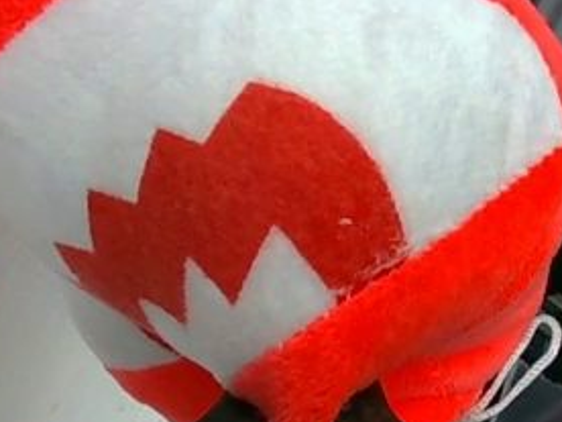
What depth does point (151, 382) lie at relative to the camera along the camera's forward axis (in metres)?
0.140

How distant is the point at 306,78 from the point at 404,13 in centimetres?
1.7

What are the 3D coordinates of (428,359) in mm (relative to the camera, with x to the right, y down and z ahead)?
(23, 23, 120)

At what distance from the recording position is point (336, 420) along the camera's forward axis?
100 millimetres

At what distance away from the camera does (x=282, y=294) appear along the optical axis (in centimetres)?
10.0

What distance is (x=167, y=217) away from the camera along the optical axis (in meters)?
0.105

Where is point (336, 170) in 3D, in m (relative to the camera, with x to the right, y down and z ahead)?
(0.007, -0.005, 0.099)

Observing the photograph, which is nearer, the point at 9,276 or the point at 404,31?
the point at 404,31

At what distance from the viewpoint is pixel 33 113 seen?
110 mm

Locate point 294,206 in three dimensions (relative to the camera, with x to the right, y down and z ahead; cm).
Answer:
(0.2, 0.0, 9.9)

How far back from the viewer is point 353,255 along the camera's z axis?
0.324 ft

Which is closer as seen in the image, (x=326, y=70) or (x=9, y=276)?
(x=326, y=70)

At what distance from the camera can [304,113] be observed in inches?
3.93

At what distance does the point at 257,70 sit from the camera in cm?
10.1

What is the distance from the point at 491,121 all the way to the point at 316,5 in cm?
2.7

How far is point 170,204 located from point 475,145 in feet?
0.133

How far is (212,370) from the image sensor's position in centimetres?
11.1

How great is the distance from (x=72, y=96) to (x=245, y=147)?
2.5 cm

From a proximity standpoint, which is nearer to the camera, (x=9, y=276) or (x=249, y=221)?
(x=249, y=221)
